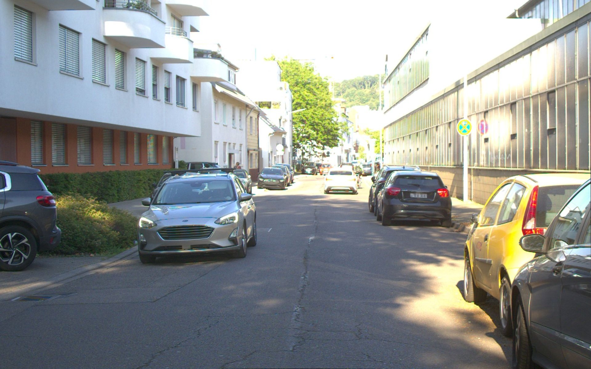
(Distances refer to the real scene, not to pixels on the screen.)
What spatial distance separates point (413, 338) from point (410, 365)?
142 cm

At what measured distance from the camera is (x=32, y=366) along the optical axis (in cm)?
857

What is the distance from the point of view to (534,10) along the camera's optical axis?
57.1 m

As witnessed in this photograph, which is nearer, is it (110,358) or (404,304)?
(110,358)

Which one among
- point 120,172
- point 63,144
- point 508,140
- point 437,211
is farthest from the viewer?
point 120,172

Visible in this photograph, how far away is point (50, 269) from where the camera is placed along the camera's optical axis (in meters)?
17.0

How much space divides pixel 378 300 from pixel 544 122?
54.0 ft

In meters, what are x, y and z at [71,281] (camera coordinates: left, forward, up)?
(3.25, 15.45, -1.47)

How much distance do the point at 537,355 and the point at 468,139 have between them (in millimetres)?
35533

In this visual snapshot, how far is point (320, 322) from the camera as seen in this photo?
10580 millimetres

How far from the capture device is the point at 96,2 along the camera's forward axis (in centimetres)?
3136

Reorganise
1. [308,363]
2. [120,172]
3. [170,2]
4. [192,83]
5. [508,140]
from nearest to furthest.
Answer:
[308,363], [508,140], [120,172], [170,2], [192,83]

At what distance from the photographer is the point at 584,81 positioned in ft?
74.6

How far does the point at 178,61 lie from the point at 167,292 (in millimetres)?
36419

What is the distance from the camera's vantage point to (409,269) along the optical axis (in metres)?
16.0

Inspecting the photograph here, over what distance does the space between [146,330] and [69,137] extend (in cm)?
2955

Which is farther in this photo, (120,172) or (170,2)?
(170,2)

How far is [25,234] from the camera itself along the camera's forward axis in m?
16.2

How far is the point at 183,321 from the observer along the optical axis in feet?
35.3

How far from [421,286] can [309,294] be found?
1.80 m

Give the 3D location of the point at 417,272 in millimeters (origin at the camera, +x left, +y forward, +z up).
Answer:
(-1836, 15561, -1350)

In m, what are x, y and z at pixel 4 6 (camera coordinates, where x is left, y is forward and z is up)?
(7.63, 27.80, 4.57)

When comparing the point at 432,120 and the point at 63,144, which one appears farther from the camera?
the point at 432,120
